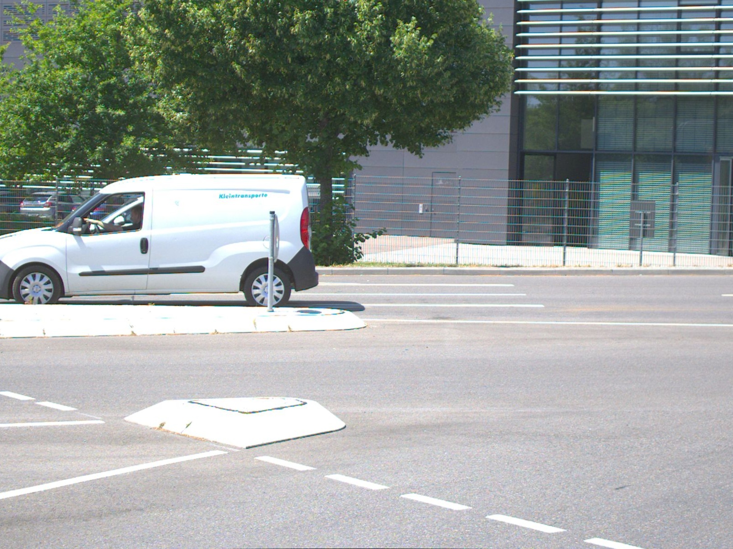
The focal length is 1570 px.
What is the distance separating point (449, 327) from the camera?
19.7 m

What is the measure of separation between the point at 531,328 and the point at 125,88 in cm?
2210

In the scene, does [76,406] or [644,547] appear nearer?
[644,547]

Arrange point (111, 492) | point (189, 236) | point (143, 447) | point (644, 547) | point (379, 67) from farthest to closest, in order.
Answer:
point (379, 67) > point (189, 236) > point (143, 447) > point (111, 492) > point (644, 547)

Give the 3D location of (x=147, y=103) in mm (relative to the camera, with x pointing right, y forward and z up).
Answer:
(-5475, 39187, 4258)

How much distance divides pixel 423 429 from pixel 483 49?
2195 cm

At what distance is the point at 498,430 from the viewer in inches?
461

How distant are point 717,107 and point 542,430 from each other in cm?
4295

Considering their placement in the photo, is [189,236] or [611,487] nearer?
[611,487]

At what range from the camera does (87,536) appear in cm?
782

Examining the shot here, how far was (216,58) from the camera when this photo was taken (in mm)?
30369

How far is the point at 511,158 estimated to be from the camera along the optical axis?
55.4 m

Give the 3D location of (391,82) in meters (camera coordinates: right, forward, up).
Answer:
(0.46, 29.07, 3.54)

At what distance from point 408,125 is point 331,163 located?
2.11 metres

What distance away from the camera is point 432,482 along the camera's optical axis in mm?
9546

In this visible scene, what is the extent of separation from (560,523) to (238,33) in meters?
22.0

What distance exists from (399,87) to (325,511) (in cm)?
2100

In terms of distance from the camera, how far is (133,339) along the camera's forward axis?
1782 centimetres

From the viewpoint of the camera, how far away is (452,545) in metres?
7.79

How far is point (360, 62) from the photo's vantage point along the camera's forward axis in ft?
94.7

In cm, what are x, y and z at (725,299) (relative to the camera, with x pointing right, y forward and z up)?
(540, 2369, -38)

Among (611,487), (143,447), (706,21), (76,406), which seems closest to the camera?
(611,487)

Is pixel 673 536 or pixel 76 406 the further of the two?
pixel 76 406
